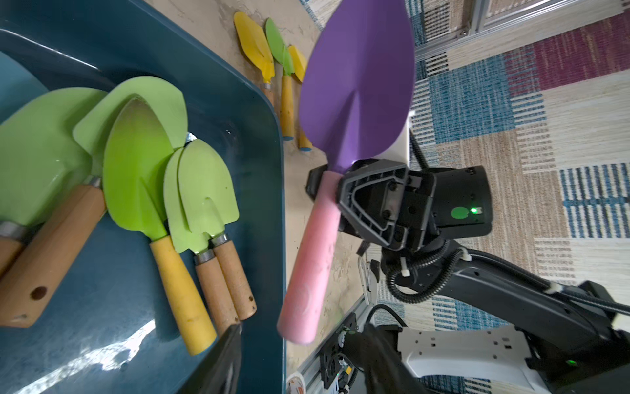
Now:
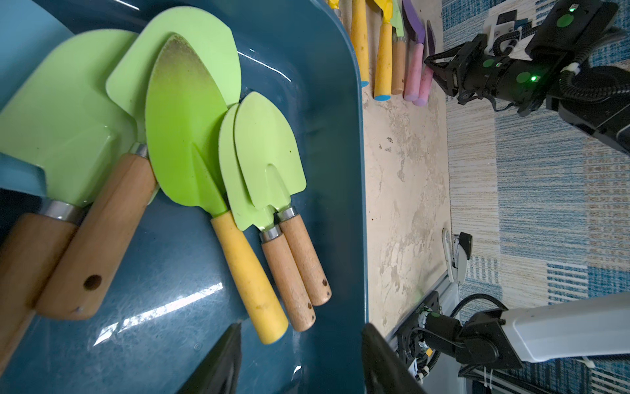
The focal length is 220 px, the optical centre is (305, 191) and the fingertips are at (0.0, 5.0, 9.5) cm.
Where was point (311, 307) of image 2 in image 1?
[237, 321]
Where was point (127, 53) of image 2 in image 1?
[95, 107]
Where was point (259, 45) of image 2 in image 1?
[205, 105]
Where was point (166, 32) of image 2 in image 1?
[130, 94]
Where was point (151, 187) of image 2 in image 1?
[100, 212]
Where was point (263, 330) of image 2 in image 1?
[192, 341]
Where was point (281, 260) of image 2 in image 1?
[212, 280]
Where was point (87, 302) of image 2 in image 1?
[31, 311]
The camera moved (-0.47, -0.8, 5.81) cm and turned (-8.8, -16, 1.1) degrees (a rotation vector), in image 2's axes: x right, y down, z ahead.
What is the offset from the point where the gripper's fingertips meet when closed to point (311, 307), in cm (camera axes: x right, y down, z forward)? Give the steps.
In image 1: (237, 321)
Lens distortion: small
Corrected for the turn = (237, 321) rotated by (8.8, 16, -1.1) degrees = (305, 275)
Shift in y = 275 - 307 = -32 px
Pixels from centre = 275 - 191 = 84 px
Depth = (focal length * move down - pixels from centre * move ahead) / shift = (220 * (-0.8) - 84 * 5.81) / (-32) = (-176 - 488.04) / (-32) = -664.04 / (-32) = 20.8 cm
Right of the camera ~ 0.5 cm
Down from the camera ~ 10.3 cm
From the fingertips = (right, down, depth) - fingertips = (0.5, 10.3, 20.8) - (0.0, 5.0, 9.5) = (0.5, 5.3, 11.3) cm
Between the fingers? no
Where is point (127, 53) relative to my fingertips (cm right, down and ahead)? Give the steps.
In image 1: (95, 107)
Lens distortion: small
Corrected for the turn = (95, 107) rotated by (8.8, 16, -1.1) degrees = (179, 90)
Shift in x = 179 - 127 = 52 px
Pixels from centre = 179 - 305 = -126 px
Depth = (focal length * move right - pixels from centre * move ahead) / shift = (220 * (-0.47) - (-126) * 5.81) / 52 = (-103.4 - (-732.06)) / 52 = 628.66 / 52 = 12.1 cm
Right of the camera ~ -9.8 cm
Down from the camera ~ -7.1 cm
From the fingertips = (right, down, depth) - fingertips = (-9.8, -7.1, 12.1) - (0.0, 5.0, 9.5) = (-9.8, -12.1, 2.6) cm
Between the fingers? no
